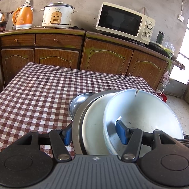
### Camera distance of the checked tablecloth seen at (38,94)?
43.8 centimeters.

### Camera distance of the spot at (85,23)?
102.2 centimeters.

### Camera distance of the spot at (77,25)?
103.3 centimeters.

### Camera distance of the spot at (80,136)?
10.1 centimeters.

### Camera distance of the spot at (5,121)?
27.9 centimeters.

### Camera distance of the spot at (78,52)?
76.9 centimeters.

